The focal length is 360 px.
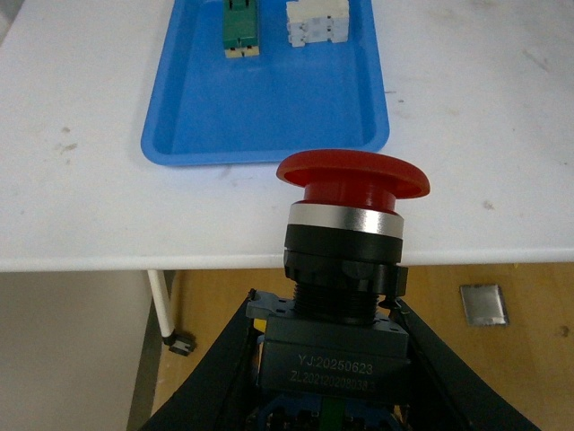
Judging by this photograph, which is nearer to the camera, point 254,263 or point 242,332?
point 242,332

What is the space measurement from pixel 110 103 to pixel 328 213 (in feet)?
1.592

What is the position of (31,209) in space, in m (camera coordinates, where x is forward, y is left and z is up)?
(0.404, 0.291, 0.013)

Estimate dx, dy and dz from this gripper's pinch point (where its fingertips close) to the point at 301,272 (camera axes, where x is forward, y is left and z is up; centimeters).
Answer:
(-2.3, 0.6, 1.0)

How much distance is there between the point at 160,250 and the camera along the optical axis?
365 millimetres

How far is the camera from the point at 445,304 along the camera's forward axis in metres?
1.064

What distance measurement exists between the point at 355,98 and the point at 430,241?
19.6 cm

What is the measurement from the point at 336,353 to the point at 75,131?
19.42 inches

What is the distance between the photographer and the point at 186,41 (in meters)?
0.480

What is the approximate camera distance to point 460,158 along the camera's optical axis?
1.257 feet

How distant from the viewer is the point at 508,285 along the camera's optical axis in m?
1.067

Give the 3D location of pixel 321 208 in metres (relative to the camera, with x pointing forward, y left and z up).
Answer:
(0.078, -0.008, 0.003)

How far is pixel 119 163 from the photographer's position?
422mm

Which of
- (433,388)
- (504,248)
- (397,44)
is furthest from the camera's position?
(397,44)

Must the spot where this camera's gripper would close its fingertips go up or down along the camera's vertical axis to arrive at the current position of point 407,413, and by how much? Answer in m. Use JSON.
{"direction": "down", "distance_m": 0.022}

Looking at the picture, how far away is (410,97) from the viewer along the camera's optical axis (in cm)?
42.7

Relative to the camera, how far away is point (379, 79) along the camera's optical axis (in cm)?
40.4

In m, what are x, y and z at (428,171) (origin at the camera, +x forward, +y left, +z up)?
(0.379, -0.150, 0.052)

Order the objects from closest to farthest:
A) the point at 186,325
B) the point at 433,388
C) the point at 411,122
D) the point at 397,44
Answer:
1. the point at 433,388
2. the point at 411,122
3. the point at 397,44
4. the point at 186,325

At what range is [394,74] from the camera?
1.461ft

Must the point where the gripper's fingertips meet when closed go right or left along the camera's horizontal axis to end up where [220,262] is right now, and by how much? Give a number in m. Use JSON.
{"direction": "left", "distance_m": 0.075}

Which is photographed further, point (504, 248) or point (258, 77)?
point (258, 77)

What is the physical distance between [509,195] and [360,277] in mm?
355

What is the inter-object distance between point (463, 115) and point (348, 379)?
41.6 centimetres

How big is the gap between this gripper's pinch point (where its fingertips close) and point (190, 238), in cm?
28.8

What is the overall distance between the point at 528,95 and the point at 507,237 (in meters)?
0.192

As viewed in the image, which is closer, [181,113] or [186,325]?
[181,113]
